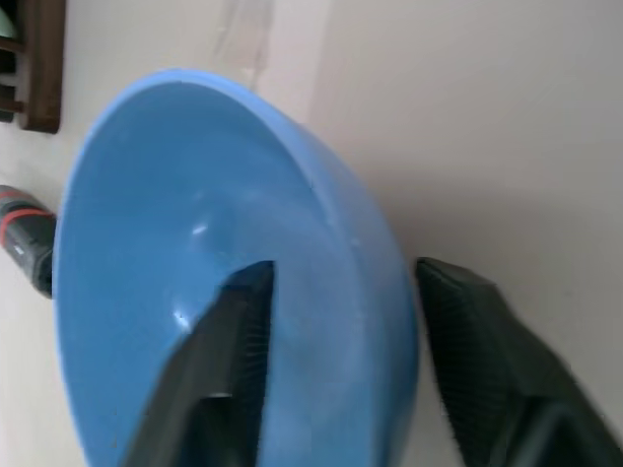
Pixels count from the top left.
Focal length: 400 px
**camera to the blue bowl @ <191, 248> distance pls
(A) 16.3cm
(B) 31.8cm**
A

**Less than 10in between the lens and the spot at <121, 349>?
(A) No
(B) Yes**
B

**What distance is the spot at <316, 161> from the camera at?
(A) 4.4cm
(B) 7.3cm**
B

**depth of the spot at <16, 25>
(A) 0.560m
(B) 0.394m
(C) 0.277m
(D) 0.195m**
C

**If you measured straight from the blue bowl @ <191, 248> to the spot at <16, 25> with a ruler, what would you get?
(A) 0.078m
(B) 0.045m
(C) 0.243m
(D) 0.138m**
C

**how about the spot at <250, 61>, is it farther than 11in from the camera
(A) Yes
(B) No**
B

